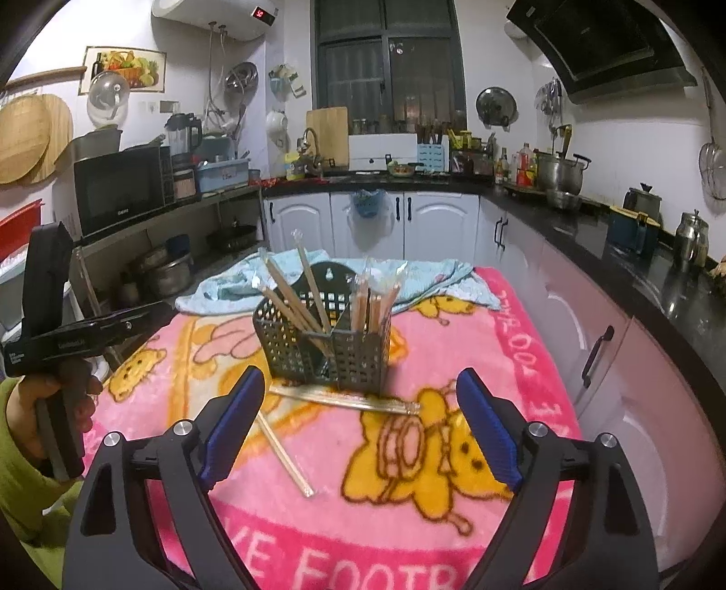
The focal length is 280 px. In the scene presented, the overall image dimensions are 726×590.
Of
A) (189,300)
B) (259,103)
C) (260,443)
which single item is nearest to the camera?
(260,443)

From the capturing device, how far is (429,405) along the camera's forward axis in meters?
0.344

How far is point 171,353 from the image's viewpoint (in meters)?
0.448

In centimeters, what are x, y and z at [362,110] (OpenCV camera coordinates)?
(1.9, -143.8, 178.7)

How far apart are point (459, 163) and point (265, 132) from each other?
134.1 cm

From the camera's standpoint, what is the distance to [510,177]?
1.536 metres

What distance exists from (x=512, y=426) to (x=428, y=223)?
146.8 centimetres

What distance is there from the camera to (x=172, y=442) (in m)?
0.062

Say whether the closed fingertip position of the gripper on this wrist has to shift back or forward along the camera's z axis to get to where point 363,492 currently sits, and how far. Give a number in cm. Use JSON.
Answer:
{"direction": "forward", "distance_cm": 11.0}

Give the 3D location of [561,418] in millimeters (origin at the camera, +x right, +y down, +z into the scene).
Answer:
(277, 164, 281)

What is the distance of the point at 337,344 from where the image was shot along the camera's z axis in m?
0.338

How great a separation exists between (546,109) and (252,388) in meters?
2.041

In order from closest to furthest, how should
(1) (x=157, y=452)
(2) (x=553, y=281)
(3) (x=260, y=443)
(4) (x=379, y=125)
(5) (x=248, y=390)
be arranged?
(1) (x=157, y=452)
(5) (x=248, y=390)
(3) (x=260, y=443)
(2) (x=553, y=281)
(4) (x=379, y=125)

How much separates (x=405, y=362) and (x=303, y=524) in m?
0.281

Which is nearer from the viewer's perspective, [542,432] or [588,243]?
[542,432]

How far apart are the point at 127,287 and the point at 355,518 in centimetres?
122.4

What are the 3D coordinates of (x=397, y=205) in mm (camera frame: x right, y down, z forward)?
(201, -496, 1432)

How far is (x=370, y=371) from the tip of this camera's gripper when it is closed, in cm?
22.5

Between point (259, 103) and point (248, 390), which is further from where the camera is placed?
point (259, 103)

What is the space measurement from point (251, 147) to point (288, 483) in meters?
2.015

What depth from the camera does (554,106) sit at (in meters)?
1.077

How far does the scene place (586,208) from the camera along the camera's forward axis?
763mm

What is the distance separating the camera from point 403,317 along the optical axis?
0.536 meters

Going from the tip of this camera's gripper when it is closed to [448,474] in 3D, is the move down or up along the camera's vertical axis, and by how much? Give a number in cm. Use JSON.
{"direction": "down", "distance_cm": 15.5}

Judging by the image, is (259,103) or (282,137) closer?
(259,103)

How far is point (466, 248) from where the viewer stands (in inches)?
56.91

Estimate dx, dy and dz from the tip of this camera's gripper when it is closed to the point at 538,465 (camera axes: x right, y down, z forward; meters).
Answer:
(0.049, 0.011, -0.073)
